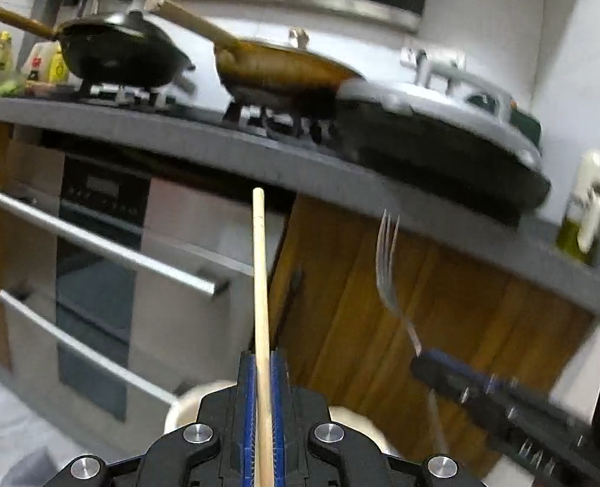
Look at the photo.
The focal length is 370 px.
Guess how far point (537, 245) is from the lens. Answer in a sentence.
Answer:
The depth of point (537, 245) is 13.8 inches.
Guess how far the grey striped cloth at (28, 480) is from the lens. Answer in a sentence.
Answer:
The depth of the grey striped cloth at (28, 480) is 8.0 inches.
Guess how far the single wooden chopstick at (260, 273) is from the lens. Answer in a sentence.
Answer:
The depth of the single wooden chopstick at (260, 273) is 5.8 inches.
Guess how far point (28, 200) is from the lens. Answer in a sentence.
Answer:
The depth of point (28, 200) is 21.1 inches.
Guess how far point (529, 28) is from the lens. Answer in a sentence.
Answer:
The depth of point (529, 28) is 29.2 inches.
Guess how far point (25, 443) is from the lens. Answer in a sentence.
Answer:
The depth of point (25, 443) is 24.1 inches.
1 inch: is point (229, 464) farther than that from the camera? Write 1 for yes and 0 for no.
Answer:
1
